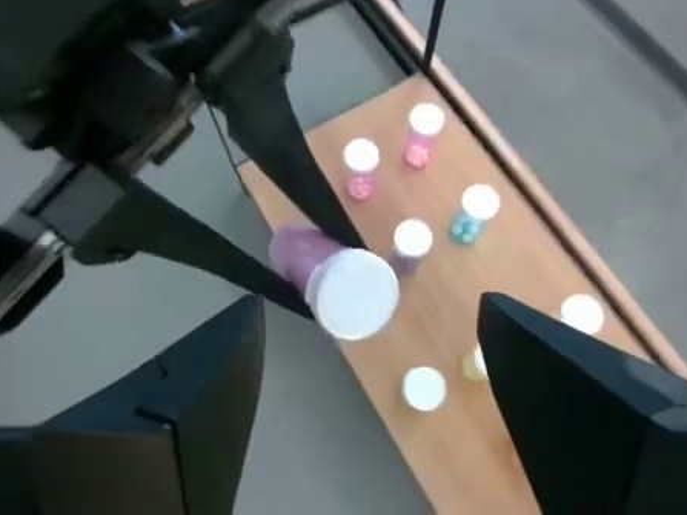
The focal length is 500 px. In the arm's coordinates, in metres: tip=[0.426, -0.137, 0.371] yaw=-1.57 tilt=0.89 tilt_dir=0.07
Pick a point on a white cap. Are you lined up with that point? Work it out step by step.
White cap: at (423, 386)
Spot straight below the gripper: (388, 470)
Gap right in the image ≈ 0.024 m
Gap up in the image ≈ 0.037 m
Image right, in the arm's axes = (cos(yaw), sin(yaw)) = (cos(-1.57), sin(-1.57)) = (0.001, -1.000)
Image up, in the arm's axes = (-sin(yaw), cos(yaw)) = (1.000, 0.001)
Move = gap right · image right + gap up · image up = 0.024 · (0.001, -1.000) + 0.037 · (1.000, 0.001) = (0.037, -0.024) m
Target = tip + move = (0.426, -0.137) + (0.037, -0.024) = (0.463, -0.161) m
Length of the move = √(0.037² + (-0.024)²) = 0.044 m
Lined up (within 0.02 m)? 0.044 ≥ 0.02, so no
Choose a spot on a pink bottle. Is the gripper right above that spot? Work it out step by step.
Pink bottle: at (426, 117)
Spot straight below the gripper: (388, 470)
Gap right in the image ≈ 0.041 m
Gap up in the image ≈ 0.231 m
Image right, in the arm's axes = (cos(yaw), sin(yaw)) = (cos(-1.57), sin(-1.57)) = (0.001, -1.000)
Image up, in the arm's axes = (-sin(yaw), cos(yaw)) = (1.000, 0.001)
Move = gap right · image right + gap up · image up = 0.041 · (0.001, -1.000) + 0.231 · (1.000, 0.001) = (0.231, -0.041) m
Target = tip + move = (0.426, -0.137) + (0.231, -0.041) = (0.657, -0.178) m
Length of the move = √(0.231² + (-0.041)²) = 0.235 m
Lined up (within 0.02 m)? 0.235 ≥ 0.02, so no
